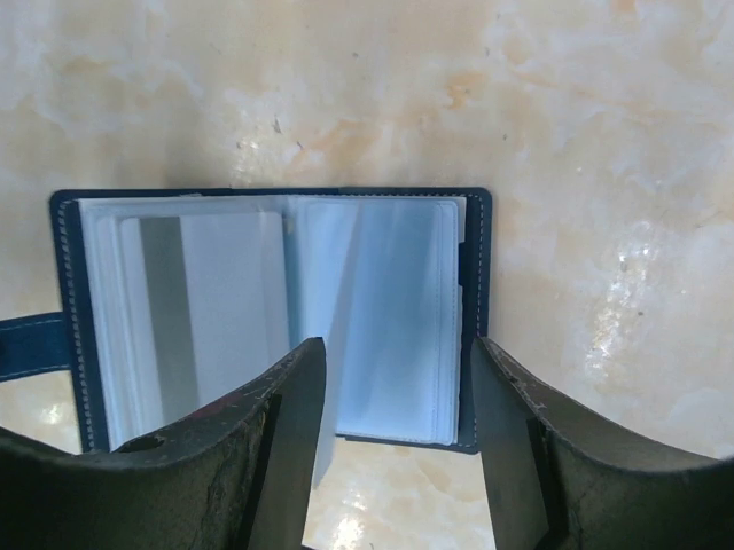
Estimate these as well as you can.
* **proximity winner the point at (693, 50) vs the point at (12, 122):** the point at (693, 50)
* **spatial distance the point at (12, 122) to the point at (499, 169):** 0.209 m
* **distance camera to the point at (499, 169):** 0.178 m
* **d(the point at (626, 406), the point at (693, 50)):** 0.129 m
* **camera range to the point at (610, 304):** 0.176 m
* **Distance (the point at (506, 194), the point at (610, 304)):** 0.056 m
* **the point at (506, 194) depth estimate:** 0.179 m
